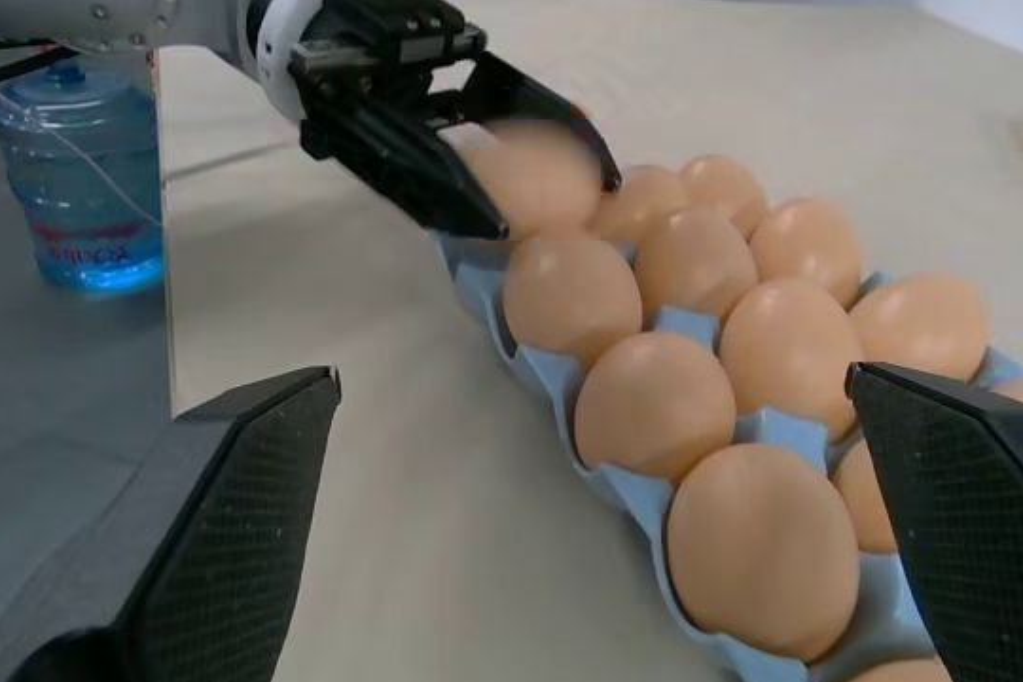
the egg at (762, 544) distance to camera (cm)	17
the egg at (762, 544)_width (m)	0.04
